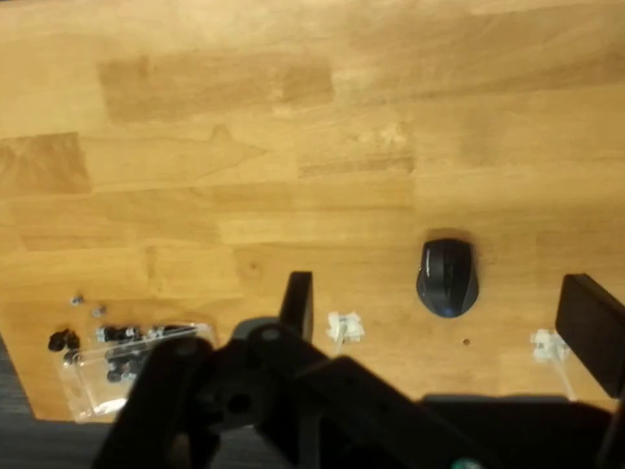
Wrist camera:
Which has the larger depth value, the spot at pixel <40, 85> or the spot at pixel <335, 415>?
The more distant is the spot at pixel <40, 85>.
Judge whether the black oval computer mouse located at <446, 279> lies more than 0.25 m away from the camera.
yes
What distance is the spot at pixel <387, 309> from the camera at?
Close to 0.596 m.
